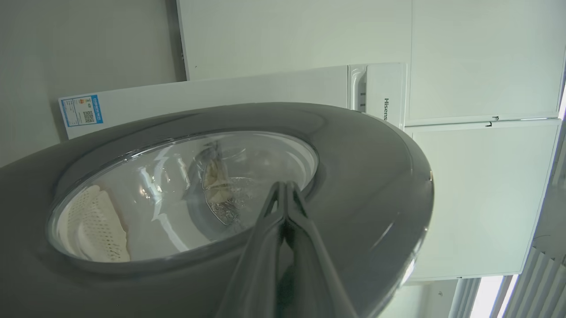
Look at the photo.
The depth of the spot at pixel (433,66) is 89 cm.
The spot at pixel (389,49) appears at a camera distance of 88 cm.
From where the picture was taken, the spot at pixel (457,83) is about 89 cm away.
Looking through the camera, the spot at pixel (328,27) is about 88 cm away.
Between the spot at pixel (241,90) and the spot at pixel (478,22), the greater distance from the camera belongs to the spot at pixel (478,22).
